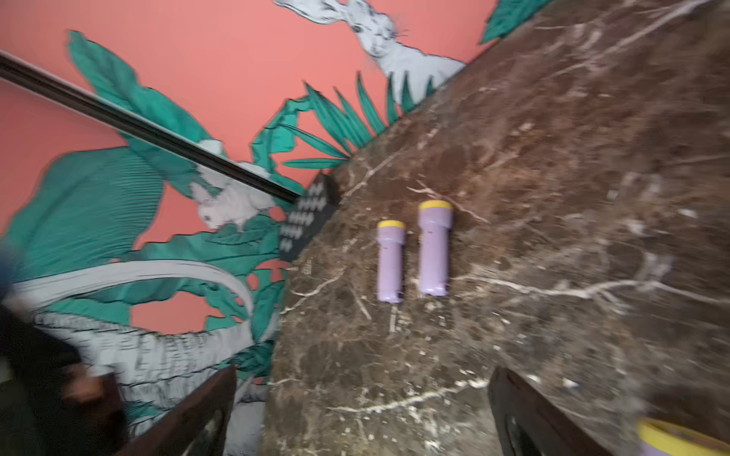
the purple flashlight seen at (x=434, y=211) aperture needed ... 3.7 centimeters
the purple flashlight seen at (x=434, y=211) distance to camera ... 35.3 centimeters
the purple flashlight seen at (x=434, y=211) long side ... 12.1 centimeters
